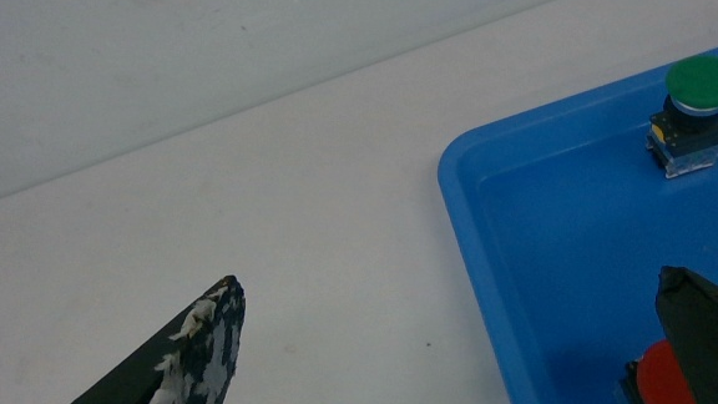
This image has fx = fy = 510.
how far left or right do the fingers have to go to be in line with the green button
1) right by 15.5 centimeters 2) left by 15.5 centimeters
1) right by 15.5 centimeters
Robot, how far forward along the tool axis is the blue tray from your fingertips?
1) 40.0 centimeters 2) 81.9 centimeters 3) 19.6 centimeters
3) 19.6 centimeters
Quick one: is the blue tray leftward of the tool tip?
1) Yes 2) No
2) No
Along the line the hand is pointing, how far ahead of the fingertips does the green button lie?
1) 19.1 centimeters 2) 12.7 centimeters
1) 19.1 centimeters
